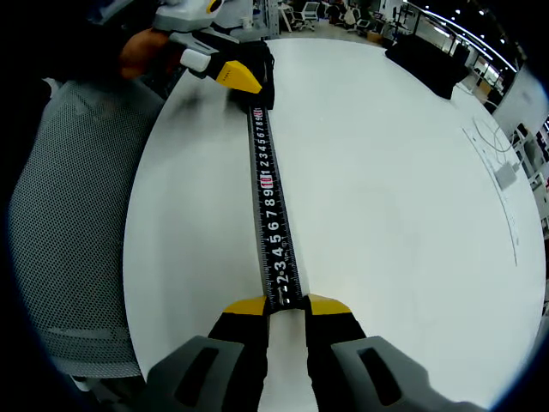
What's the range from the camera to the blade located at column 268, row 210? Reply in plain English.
The camera is 5.4 inches from the blade located at column 268, row 210.
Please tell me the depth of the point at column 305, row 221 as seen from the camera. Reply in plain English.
5.8 inches, roughly.
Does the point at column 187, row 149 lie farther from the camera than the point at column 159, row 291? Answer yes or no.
yes
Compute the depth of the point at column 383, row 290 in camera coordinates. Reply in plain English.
4.7 inches from the camera.
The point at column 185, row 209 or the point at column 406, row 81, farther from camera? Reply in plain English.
The point at column 406, row 81 is further away.
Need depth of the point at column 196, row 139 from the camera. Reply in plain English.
About 7.6 inches from the camera.
